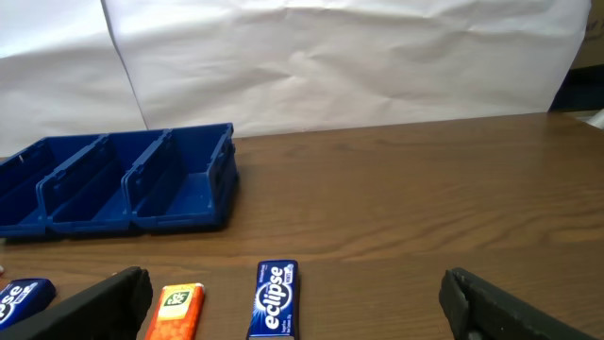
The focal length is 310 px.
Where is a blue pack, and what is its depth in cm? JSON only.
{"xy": [274, 324], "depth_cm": 24.3}
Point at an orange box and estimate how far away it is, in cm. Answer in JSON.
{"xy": [173, 326], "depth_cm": 25.4}
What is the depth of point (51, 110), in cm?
57.6
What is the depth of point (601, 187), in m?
0.400
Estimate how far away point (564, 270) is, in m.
0.293
